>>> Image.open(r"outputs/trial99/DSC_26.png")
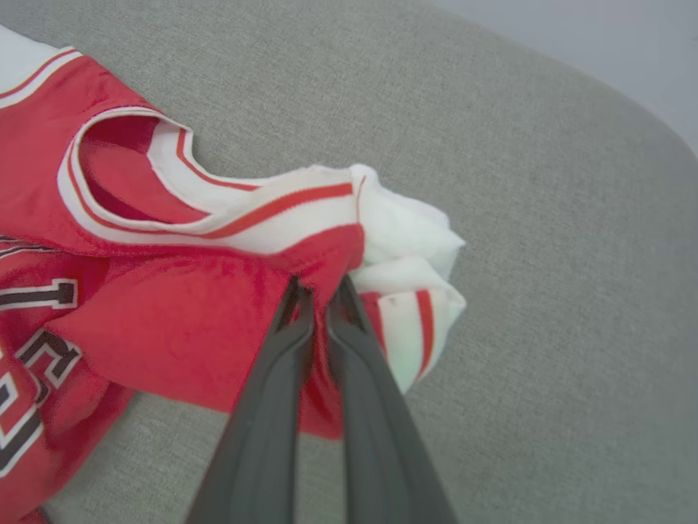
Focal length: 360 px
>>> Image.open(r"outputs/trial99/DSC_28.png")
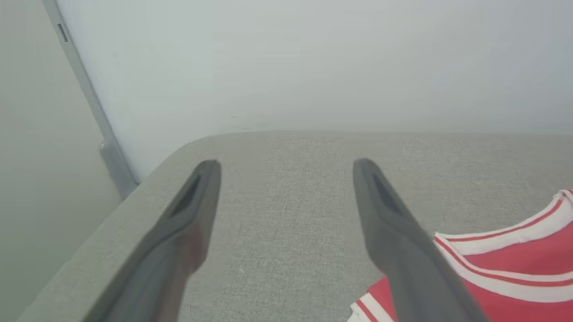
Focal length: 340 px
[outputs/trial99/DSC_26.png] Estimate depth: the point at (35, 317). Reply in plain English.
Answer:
Roughly 0.137 meters.
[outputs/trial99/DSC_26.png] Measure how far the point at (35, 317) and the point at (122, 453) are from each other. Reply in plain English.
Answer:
Roughly 0.075 meters.
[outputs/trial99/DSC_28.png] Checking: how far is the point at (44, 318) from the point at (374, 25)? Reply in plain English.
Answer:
Approximately 0.587 meters.
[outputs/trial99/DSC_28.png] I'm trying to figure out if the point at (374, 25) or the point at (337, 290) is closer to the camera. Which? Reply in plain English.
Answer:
The point at (337, 290) is closest.
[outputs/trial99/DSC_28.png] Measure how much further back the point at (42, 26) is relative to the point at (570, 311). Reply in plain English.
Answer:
The point at (42, 26) is 0.442 meters farther back.
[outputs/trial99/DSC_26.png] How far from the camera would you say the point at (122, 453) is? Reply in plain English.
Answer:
About 0.156 meters from the camera.
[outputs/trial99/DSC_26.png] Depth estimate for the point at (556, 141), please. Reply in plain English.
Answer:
Maybe 0.275 meters.
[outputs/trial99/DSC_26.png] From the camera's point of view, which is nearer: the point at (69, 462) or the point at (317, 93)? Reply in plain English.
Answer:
The point at (69, 462) sits closer.
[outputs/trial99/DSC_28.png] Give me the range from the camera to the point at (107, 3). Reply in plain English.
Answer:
Somewhere near 0.663 meters.
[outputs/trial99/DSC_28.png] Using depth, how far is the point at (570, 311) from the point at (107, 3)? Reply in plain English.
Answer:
They're about 0.825 meters apart.
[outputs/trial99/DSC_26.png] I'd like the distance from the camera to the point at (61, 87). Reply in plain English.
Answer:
0.190 meters or so.
